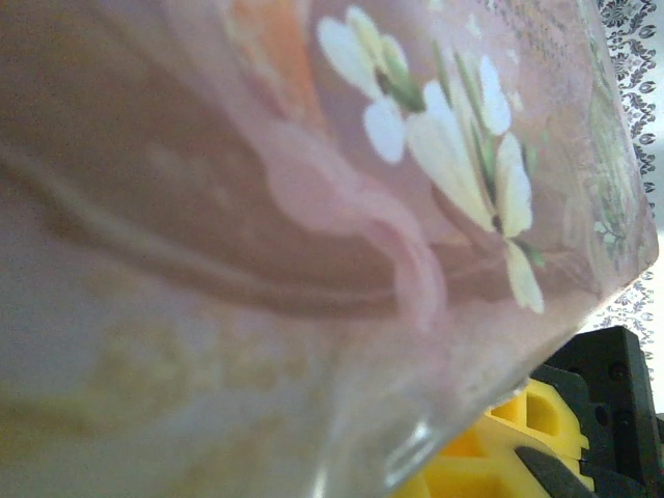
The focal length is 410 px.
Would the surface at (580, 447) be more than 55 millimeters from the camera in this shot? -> yes
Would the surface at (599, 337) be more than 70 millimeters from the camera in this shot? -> yes
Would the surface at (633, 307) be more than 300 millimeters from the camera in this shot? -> yes
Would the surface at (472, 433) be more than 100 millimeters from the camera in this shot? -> no
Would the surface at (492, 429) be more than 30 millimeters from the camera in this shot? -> yes
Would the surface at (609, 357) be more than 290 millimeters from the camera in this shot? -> no
